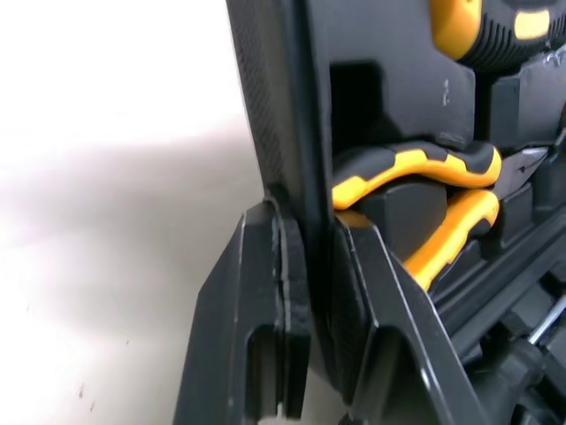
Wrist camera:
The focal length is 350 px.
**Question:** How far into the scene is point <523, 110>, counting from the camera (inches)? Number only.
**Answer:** 5.0

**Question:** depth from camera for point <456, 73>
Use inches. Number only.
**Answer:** 3.9

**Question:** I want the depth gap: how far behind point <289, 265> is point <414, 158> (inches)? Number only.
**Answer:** 1.0

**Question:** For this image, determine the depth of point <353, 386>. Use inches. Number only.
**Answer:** 2.6

